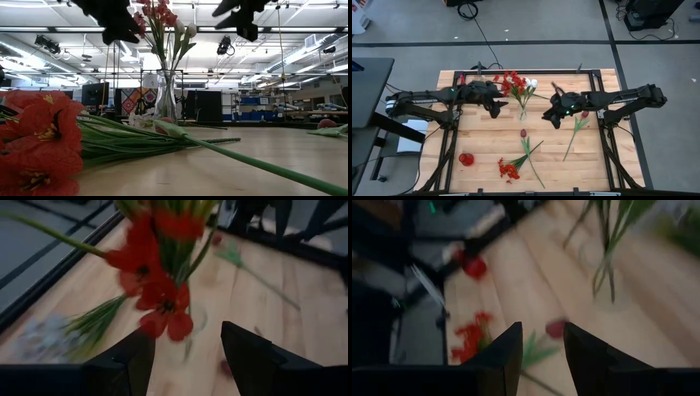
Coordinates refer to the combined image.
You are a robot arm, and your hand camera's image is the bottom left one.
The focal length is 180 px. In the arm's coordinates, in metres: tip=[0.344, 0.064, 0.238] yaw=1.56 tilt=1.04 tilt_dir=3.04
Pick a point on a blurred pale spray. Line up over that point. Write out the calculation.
Blurred pale spray: pixel (37, 340)
Where the gripper would land: (188, 335)
Gap right in the picture ≈ -0.211 m
Gap up in the picture ≈ 0.076 m (measured parallel to the ground, though from here the point appears below the landing spot)
Picture right, in the arm's axes = (cos(yaw), sin(yaw)) = (cos(1.56), sin(1.56)) = (0.011, 1.000)
Picture up, in the arm's axes = (-sin(yaw), cos(yaw)) = (-1.000, 0.011)
Move = gap right × picture right + gap up × picture up = -0.211 × (0.011, 1.000) + 0.076 × (-1.000, 0.011) = (-0.078, -0.210) m
New position = tip + move = (0.344, 0.064) + (-0.078, -0.210) = (0.266, -0.146) m
Distance to move = √((-0.078)² + (-0.210)²) = 0.224 m
Lined up before the move (within 0.02 m)? 0.224 ≥ 0.02, so no
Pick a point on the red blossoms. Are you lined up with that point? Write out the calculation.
Red blossoms: pixel (162, 303)
Where the gripper would land: (188, 335)
Gap right in the picture ≈ -0.018 m
Gap up in the picture ≈ 0.017 m
Picture right, in the arm's axes = (cos(yaw), sin(yaw)) = (cos(1.56), sin(1.56)) = (0.011, 1.000)
Picture up, in the arm's axes = (-sin(yaw), cos(yaw)) = (-1.000, 0.011)
Move = gap right × picture right + gap up × picture up = -0.018 × (0.011, 1.000) + 0.017 × (-1.000, 0.011) = (-0.017, -0.018) m
New position = tip + move = (0.344, 0.064) + (-0.017, -0.018) = (0.327, 0.046) m
Distance to move = √((-0.017)² + (-0.018)²) = 0.025 m
Lined up (within 0.02 m)? 0.025 ≥ 0.02, so no
